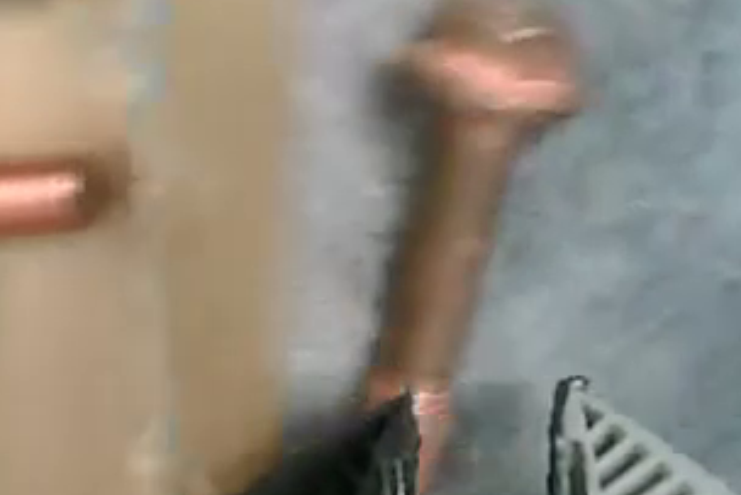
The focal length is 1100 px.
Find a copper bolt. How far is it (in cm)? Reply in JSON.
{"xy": [491, 57], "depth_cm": 12.1}
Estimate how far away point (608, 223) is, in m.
0.138
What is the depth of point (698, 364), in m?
0.143
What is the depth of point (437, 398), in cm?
14.2
